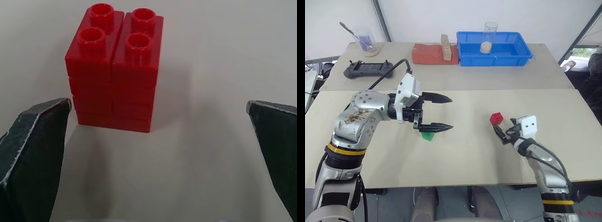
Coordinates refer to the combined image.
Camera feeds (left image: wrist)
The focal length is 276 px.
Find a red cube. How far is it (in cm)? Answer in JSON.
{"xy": [114, 70], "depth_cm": 9.3}
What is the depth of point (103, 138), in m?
0.114
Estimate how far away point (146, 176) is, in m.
0.102
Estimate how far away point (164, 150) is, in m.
0.110
